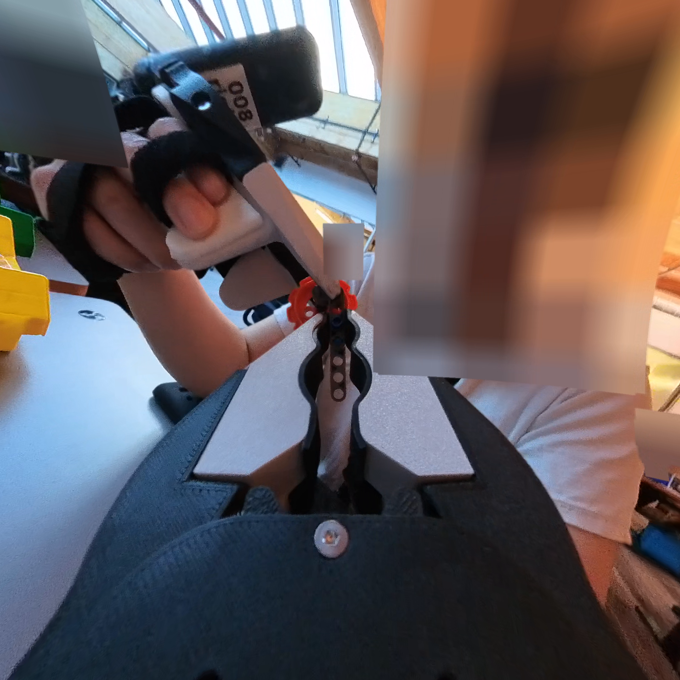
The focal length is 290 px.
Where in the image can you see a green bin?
[20, 230]

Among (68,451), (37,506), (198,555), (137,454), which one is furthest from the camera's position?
(137,454)

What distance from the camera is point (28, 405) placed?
27.5 centimetres

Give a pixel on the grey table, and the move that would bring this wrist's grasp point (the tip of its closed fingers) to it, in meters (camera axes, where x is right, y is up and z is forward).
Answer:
(73, 404), offset (-0.281, -0.083, 0.149)

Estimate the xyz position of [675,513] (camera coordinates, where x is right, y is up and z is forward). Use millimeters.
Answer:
(3272, -1694, 2782)

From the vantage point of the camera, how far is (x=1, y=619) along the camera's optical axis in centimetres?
15.5

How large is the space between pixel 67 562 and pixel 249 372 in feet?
0.736

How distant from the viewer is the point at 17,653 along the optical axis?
148mm

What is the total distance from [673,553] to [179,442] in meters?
4.534

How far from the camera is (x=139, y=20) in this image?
14.024 feet

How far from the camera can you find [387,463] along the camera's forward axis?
0.067 meters

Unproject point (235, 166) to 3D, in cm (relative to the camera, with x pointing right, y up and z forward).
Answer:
(-4.5, 7.4, 12.2)

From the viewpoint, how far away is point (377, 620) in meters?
0.041

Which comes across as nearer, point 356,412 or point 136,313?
point 356,412

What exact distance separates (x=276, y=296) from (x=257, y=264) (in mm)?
24

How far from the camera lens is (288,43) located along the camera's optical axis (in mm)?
165

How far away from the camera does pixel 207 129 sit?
12.5 centimetres

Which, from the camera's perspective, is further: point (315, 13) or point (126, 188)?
point (315, 13)

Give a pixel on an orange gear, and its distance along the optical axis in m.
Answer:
(300, 307), 0.154 m

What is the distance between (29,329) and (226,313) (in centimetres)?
267.2
